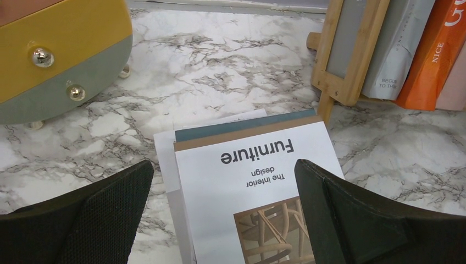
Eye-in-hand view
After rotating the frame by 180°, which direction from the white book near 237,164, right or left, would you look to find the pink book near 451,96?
Left.
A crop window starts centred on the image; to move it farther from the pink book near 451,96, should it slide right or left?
Left.
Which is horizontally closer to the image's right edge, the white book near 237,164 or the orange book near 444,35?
The orange book.
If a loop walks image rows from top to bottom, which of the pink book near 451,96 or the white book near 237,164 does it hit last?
The white book.
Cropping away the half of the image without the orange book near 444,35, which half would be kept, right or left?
Right.
